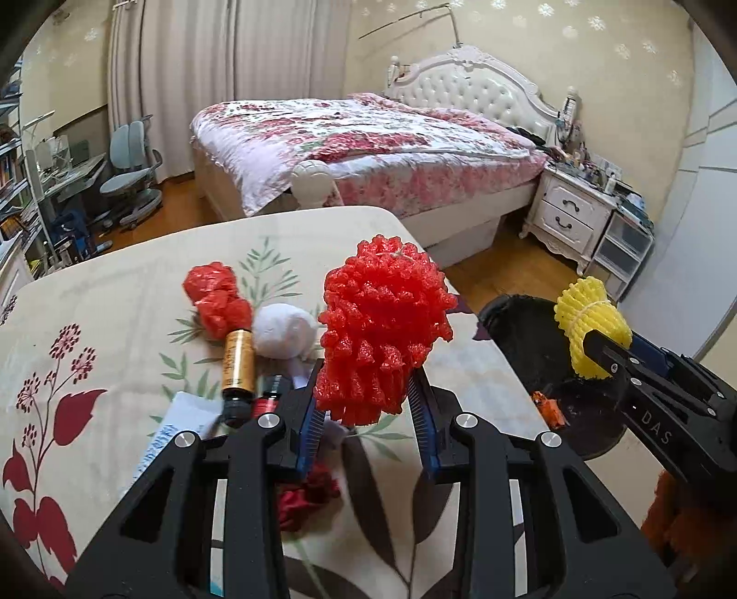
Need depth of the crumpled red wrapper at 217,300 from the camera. Its depth is about 19.7 centimetres.
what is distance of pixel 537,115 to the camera It's about 154.4 centimetres away.
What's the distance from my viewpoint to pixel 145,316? Looks like 21.9 centimetres.
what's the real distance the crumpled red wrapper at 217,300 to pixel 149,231 My estimate is 202.1 centimetres.
